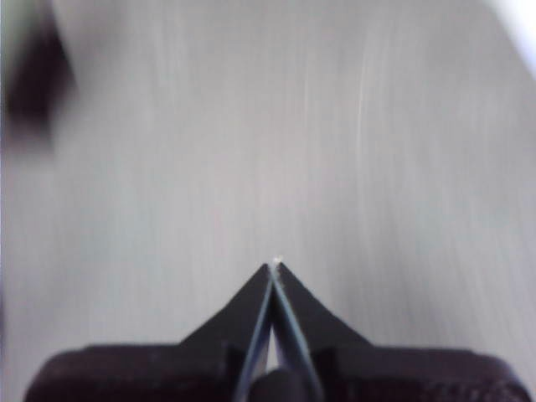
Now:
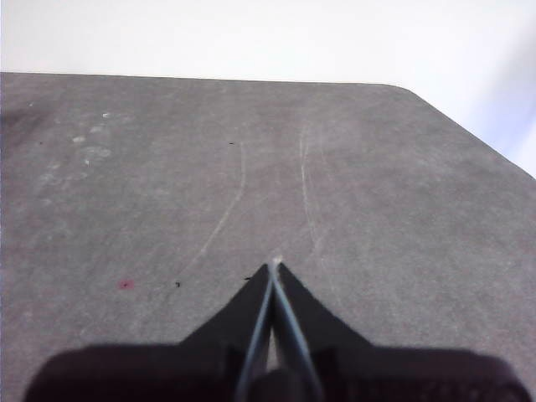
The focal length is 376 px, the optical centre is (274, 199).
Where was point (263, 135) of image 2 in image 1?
[329, 69]
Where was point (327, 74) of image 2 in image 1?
out of view
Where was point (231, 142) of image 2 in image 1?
[299, 79]
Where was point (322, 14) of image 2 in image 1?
out of view
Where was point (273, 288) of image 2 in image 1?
on the gripper
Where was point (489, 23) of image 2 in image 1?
out of view
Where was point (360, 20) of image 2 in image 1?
out of view
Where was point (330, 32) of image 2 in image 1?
out of view
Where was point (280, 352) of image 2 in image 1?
on the gripper
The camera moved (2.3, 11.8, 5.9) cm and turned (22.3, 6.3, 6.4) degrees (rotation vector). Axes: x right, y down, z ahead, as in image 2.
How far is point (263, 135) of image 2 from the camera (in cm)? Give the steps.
Match in image 1: (329, 69)
Lens distortion: small
Without the rotation = (329, 69) rotated by (-22.3, -6.3, -6.4) degrees = (279, 218)
Shift in y = 218 - 135 = 83 px
Pixels from centre = 218 - 199 = 19 px
Depth = (focal length · move down - pixels from centre · move ahead) / shift = (376 · 11.8 - 19 · 5.9) / 83 = (4436.8 - 112.1) / 83 = 4324.7 / 83 = 52.1 cm
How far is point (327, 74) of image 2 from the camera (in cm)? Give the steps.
Match in image 1: out of view, so can't triangulate
Depth by eye ≈ 71.2 cm
